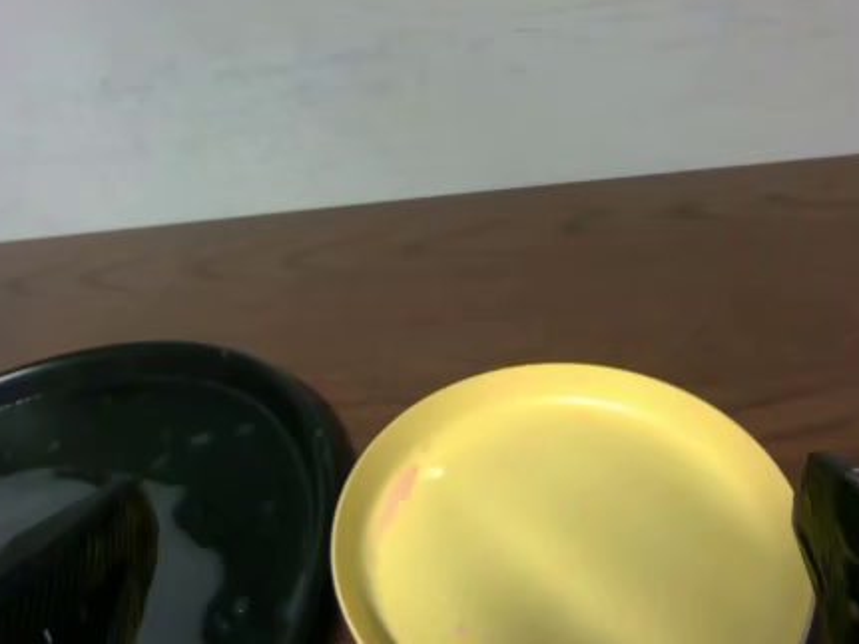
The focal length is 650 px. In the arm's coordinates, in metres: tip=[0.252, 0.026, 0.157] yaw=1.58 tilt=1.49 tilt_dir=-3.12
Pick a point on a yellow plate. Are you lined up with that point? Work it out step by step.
Yellow plate: at (567, 503)
Spot straight below the gripper: below the image
Offset right in the image ≈ 0.024 m
Offset up in the image ≈ 0.142 m
Image right, in the arm's axes = (cos(yaw), sin(yaw)) = (cos(1.58), sin(1.58)) = (-0.009, 1.000)
Image up, in the arm's axes = (-sin(yaw), cos(yaw)) = (-1.000, -0.009)
Move = offset right × image right + offset up × image up = 0.024 × (-0.009, 1.000) + 0.142 × (-1.000, -0.009) = (-0.142, 0.023) m
New position = tip + move = (0.252, 0.026) + (-0.142, 0.023) = (0.110, 0.049) m
Distance to move = √((-0.142)² + 0.023²) = 0.144 m
Lined up (within 0.02 m)? 0.144 ≥ 0.02, so no
